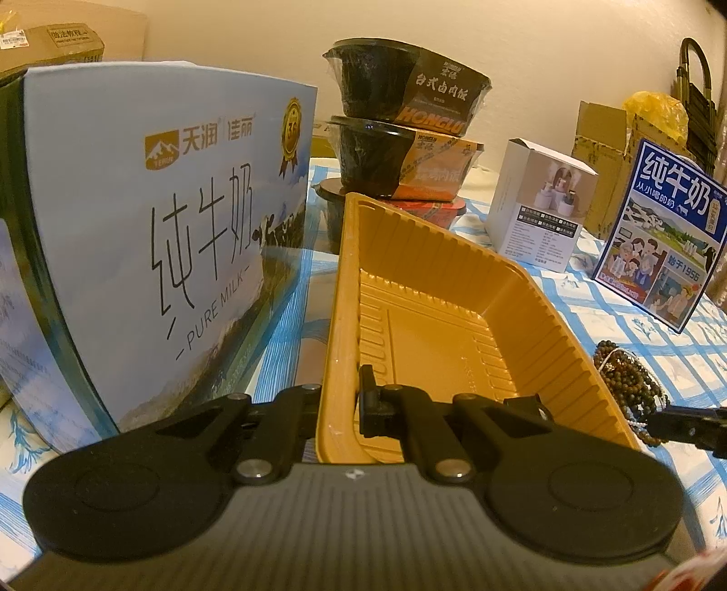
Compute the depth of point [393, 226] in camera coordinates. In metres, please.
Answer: Its depth is about 0.313 metres.
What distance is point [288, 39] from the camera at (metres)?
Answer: Estimated at 0.942 metres.
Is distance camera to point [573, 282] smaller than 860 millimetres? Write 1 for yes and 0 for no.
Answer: 1
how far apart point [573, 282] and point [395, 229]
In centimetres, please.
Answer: They're about 35.2 centimetres apart.
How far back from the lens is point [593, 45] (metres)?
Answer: About 0.889 metres.
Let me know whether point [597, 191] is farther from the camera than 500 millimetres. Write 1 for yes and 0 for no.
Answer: 1
